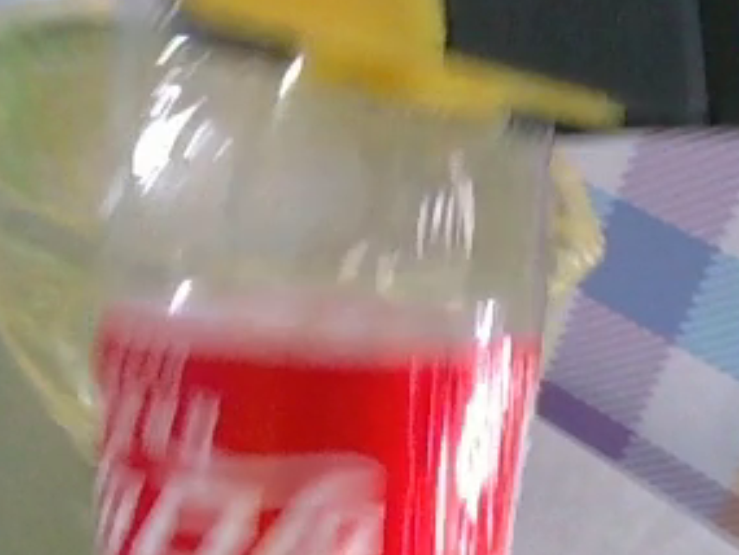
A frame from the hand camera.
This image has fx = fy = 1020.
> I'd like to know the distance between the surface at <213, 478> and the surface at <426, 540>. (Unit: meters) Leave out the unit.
0.031
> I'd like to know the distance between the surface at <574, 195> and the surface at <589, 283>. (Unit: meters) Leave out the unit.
0.378
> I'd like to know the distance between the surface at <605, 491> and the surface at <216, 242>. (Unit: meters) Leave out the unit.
0.635
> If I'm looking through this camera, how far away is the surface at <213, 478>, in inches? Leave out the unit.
5.5
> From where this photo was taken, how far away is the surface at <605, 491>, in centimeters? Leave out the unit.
72.6
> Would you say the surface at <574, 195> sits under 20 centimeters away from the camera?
No
